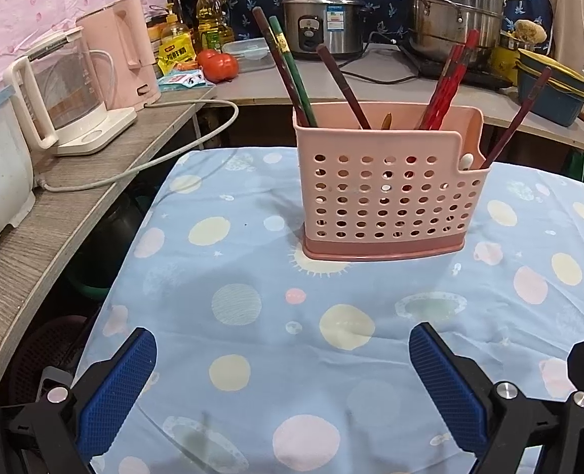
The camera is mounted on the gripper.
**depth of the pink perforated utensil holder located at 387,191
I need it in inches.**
10.3 inches

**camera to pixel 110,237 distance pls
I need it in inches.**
20.4 inches

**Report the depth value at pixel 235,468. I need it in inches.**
7.1 inches

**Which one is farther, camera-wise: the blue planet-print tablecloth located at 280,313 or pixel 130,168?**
pixel 130,168

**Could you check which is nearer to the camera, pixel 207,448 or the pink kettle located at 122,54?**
pixel 207,448

